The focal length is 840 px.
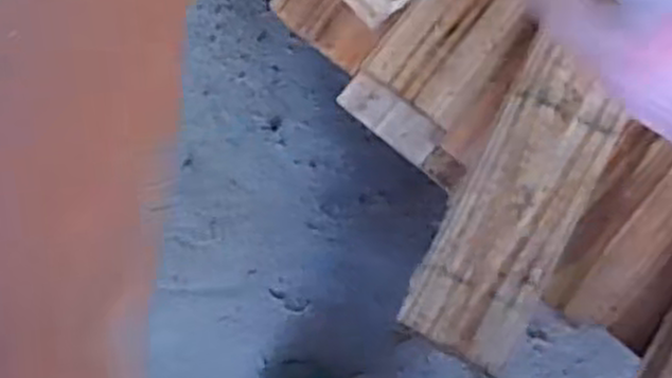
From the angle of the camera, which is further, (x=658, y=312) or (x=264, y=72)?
(x=264, y=72)

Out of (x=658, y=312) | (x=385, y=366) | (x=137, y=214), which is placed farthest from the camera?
(x=385, y=366)

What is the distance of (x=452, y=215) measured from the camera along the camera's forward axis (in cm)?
52.4

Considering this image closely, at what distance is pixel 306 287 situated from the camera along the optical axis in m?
0.723

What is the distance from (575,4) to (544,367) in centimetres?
41.4

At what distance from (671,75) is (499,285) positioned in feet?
0.671

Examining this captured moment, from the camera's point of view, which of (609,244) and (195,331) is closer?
(609,244)

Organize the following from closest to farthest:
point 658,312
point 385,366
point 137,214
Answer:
point 137,214 < point 658,312 < point 385,366

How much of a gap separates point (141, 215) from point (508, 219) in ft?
0.993

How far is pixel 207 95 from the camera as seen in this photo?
0.744m

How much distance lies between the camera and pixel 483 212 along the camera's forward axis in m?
0.520

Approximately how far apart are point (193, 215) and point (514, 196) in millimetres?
318

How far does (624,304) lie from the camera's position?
0.525 m

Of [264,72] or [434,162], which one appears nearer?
[434,162]

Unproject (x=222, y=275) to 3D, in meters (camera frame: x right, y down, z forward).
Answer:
(-0.099, 0.075, 0.727)

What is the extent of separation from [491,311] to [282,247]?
0.840ft

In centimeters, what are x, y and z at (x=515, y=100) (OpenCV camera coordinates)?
(11.2, -5.5, 52.4)

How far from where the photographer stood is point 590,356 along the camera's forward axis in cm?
69.6

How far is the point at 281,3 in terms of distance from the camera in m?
0.558

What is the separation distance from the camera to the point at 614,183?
525 mm

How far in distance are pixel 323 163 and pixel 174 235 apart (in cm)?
14.4

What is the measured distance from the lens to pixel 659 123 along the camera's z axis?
0.351 m

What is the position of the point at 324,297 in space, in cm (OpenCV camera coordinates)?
(-1.0, 9.3, 72.1)
